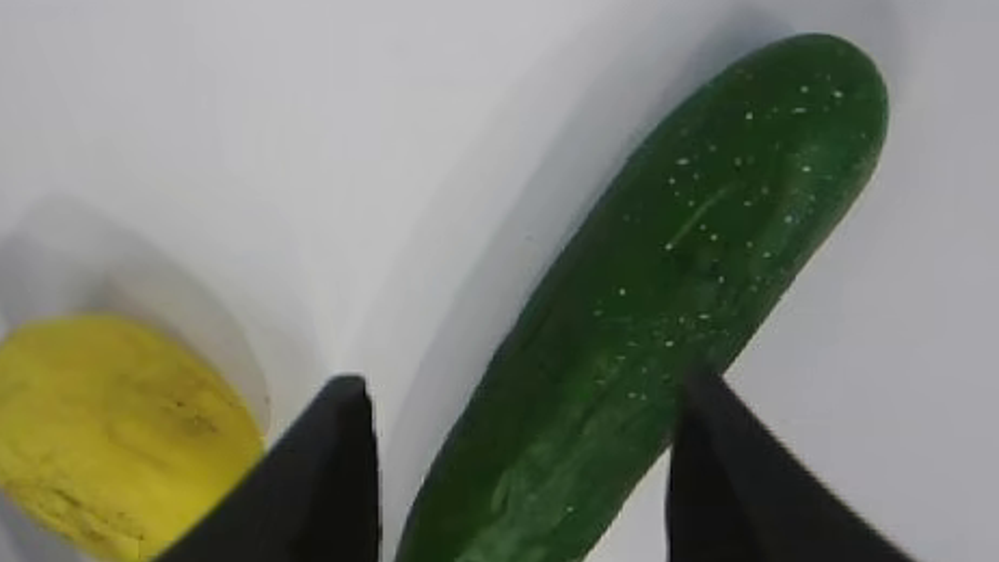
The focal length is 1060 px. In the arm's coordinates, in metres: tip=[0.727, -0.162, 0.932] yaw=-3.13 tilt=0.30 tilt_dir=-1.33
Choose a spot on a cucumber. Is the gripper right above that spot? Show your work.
Cucumber: at (638, 362)
Spot straight below the gripper: (541, 266)
Gap right in the image ≈ 0.021 m
Gap up in the image ≈ -0.016 m
Image right, in the arm's axes = (cos(yaw), sin(yaw)) = (cos(-3.13), sin(-3.13)) = (-1.000, -0.012)
Image up, in the arm's axes = (-sin(yaw), cos(yaw)) = (0.012, -1.000)
Move = gap right × image right + gap up × image up = 0.021 × (-1.000, -0.012) + (-0.016) × (0.012, -1.000) = (-0.021, 0.016) m
Goal = tip + move = (0.727, -0.162) + (-0.021, 0.016) = (0.706, -0.146) m
Length of the move = √((-0.021)² + 0.016²) = 0.026 m
Lined up (within 0.02 m)? 0.026 ≥ 0.02, so no
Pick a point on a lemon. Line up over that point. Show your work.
Lemon: at (104, 433)
Spot straight below the gripper: (541, 266)
Gap right in the image ≈ -0.091 m
Gap up in the image ≈ -0.031 m
Image right, in the arm's axes = (cos(yaw), sin(yaw)) = (cos(-3.13), sin(-3.13)) = (-1.000, -0.012)
Image up, in the arm's axes = (-sin(yaw), cos(yaw)) = (0.012, -1.000)
Move = gap right × image right + gap up × image up = -0.091 × (-1.000, -0.012) + (-0.031) × (0.012, -1.000) = (0.091, 0.032) m
Goal = tip + move = (0.727, -0.162) + (0.091, 0.032) = (0.818, -0.130) m
Length of the move = √(0.091² + 0.032²) = 0.096 m
Already lined up (within 0.02 m)? 0.096 ≥ 0.02, so no
